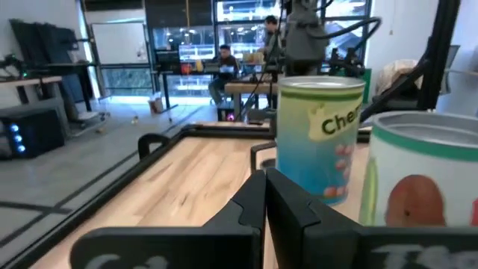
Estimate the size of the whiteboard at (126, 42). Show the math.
Actual size ≈ 103.1 cm
Edge pixels: (96, 44), (144, 42)
Size in the image = √((144 − 96)² + (44 − 42)²) = 48 px
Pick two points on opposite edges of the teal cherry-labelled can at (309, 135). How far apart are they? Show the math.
Actual size ≈ 6.1 cm
Edge pixels: (277, 131), (355, 143)
Size in the image = √((355 − 277)² + (143 − 131)²) = 79 px
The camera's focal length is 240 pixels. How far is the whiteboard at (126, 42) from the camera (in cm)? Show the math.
Distance from the camera = focal length × actual size / size in the image = 240 × 103.1 / 48 = 515.5 cm
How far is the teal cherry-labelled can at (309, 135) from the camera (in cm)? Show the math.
Distance from the camera = focal length × actual size / size in the image = 240 × 6.1 / 79 = 18.5 cm
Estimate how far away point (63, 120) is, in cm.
328.1
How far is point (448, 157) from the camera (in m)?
0.103
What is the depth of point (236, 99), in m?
2.253
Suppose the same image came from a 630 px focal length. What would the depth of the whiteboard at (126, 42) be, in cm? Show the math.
Distance from the camera = focal length × actual size / size in the image = 630 × 103.1 / 48 = 1353.2 cm
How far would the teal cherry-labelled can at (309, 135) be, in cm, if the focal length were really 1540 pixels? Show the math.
Distance from the camera = focal length × actual size / size in the image = 1540 × 6.1 / 79 = 118.9 cm
